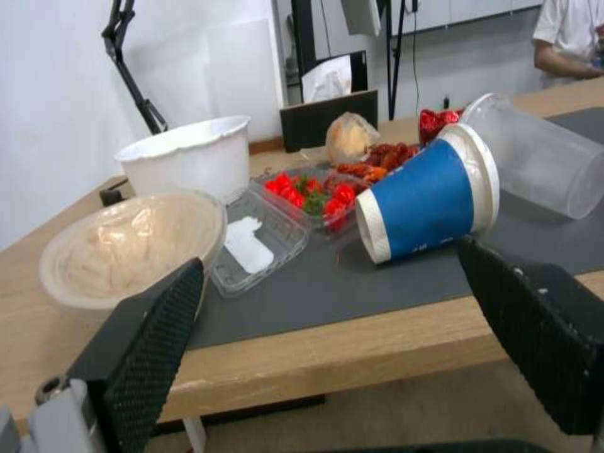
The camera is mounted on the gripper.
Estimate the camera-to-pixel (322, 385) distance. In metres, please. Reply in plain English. Close to 0.215 metres.
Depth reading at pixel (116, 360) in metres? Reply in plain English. Estimated at 0.071 metres.
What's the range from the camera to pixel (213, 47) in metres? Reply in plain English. I'd estimate 0.702 metres.
